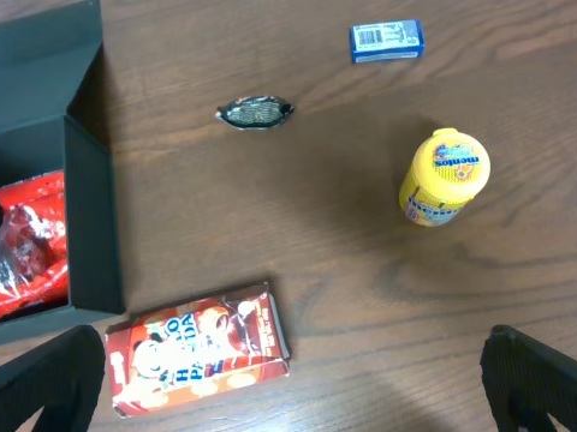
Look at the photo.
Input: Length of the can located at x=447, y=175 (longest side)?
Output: 9.0 cm
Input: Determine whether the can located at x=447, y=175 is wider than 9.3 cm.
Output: nope
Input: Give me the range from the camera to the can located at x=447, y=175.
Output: 29.2 cm
